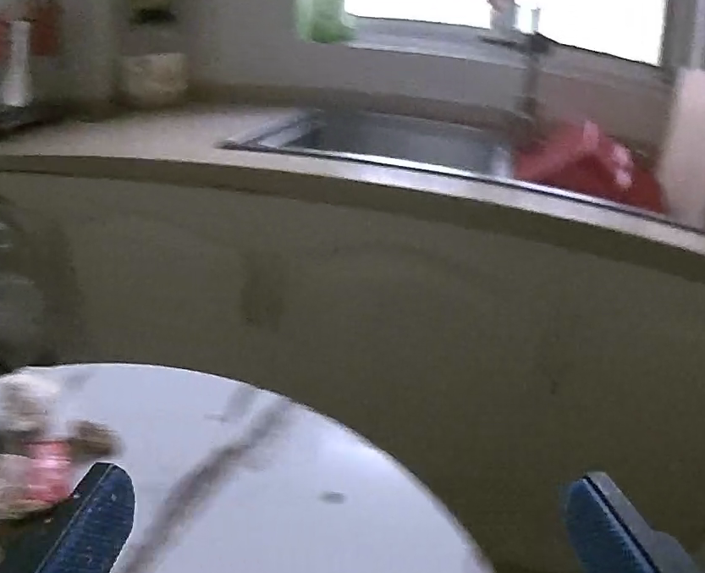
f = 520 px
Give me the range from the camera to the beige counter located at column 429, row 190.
~0.632 metres
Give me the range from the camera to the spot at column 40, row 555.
~0.067 metres
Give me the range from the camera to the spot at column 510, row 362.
~0.699 metres
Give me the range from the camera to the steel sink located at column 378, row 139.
~0.987 metres
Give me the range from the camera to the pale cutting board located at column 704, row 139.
~0.663 metres
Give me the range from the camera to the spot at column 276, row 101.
~1.182 metres
